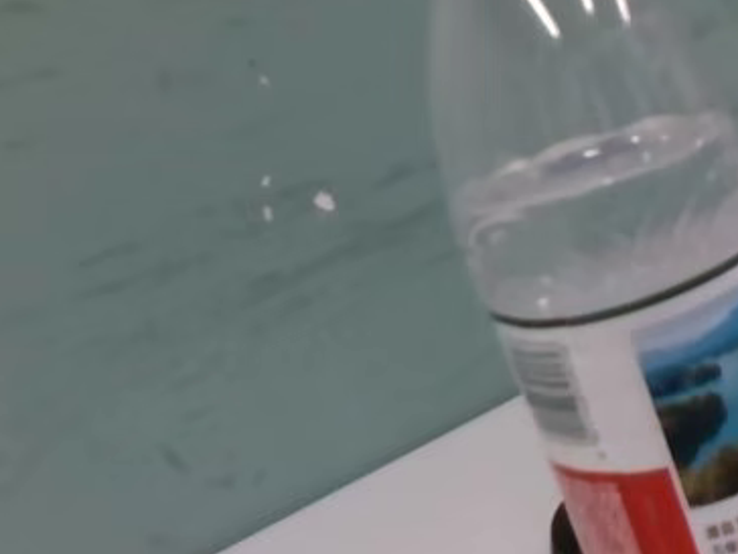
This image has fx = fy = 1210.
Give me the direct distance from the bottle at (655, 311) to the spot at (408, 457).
329 mm
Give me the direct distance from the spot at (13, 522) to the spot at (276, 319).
138 mm
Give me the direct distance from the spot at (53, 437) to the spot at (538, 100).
321 mm
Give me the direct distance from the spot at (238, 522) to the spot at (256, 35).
211 mm
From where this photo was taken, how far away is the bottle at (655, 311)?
Roughly 241 mm.
